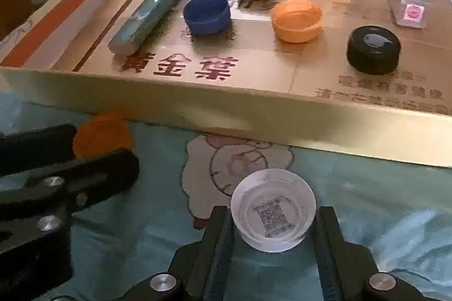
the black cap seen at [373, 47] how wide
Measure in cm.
Approximately 2.8 cm

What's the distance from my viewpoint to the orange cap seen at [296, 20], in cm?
Approximately 19.5 cm

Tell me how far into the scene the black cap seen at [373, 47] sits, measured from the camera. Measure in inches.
Approximately 6.9 in

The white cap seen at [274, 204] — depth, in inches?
Approximately 5.0 in

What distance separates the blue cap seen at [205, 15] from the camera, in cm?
Approximately 20.7 cm

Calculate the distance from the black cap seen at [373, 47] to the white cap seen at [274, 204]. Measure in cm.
Approximately 9.9 cm

